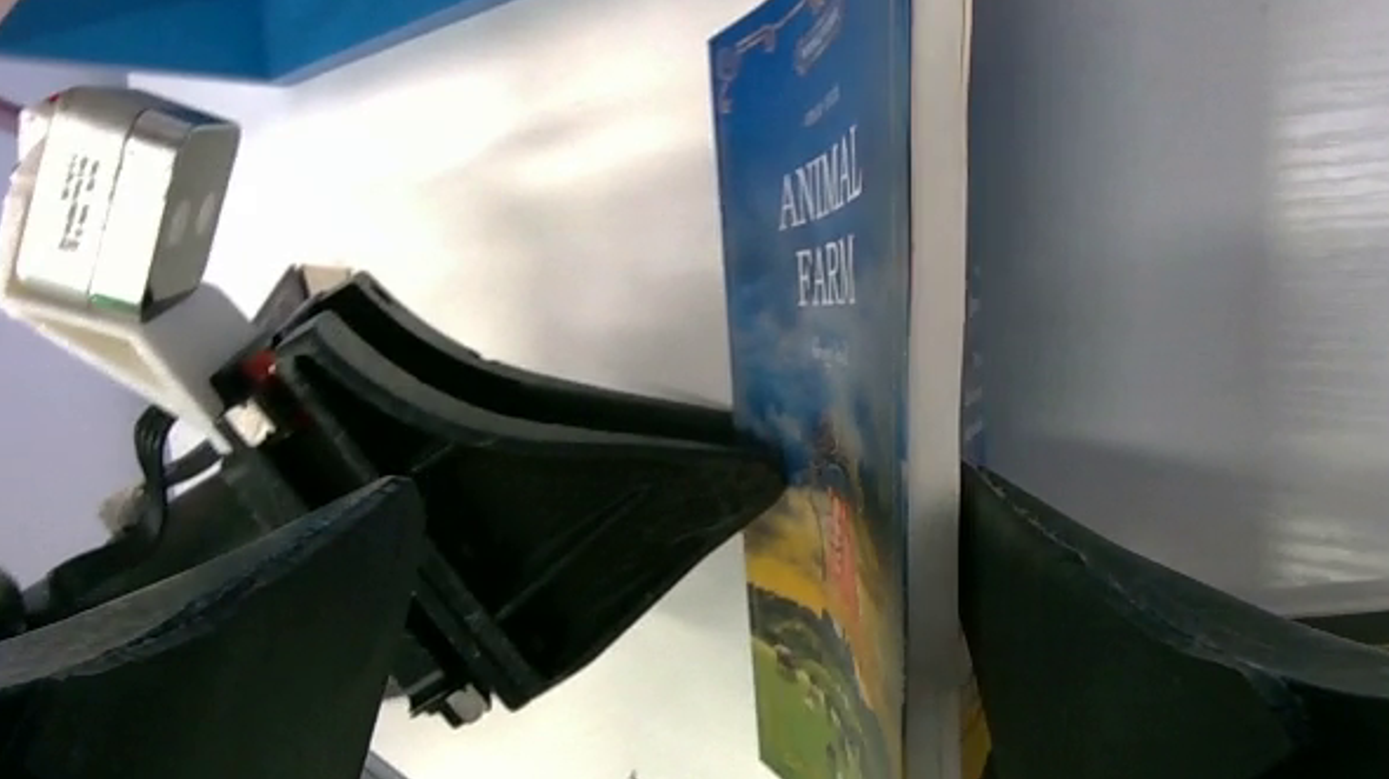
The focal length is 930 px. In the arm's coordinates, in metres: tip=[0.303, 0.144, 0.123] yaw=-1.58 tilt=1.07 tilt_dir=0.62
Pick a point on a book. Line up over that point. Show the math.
Book: pixel (841, 34)
Spot straight below the gripper: (994, 430)
Offset right in the picture: about 0.011 m (as if seen from straight overhead; perspective puts the point's pixel left of the landing spot)
Offset up in the picture: about 0.074 m
Picture right, in the arm's axes = (cos(yaw), sin(yaw)) = (cos(-1.58), sin(-1.58)) = (-0.009, -1.000)
Picture up, in the arm's axes = (-sin(yaw), cos(yaw)) = (1.000, -0.009)
Move = offset right * picture right + offset up * picture up = 0.011 * (-0.009, -1.000) + 0.074 * (1.000, -0.009) = (0.074, -0.012) m
Goal = tip + move = (0.303, 0.144) + (0.074, -0.012) = (0.377, 0.132) m
Length of the move = sqrt(0.074^2 + (-0.012)^2) = 0.075 m
Lined up already (within 0.02 m)? 0.075 >= 0.02, so no
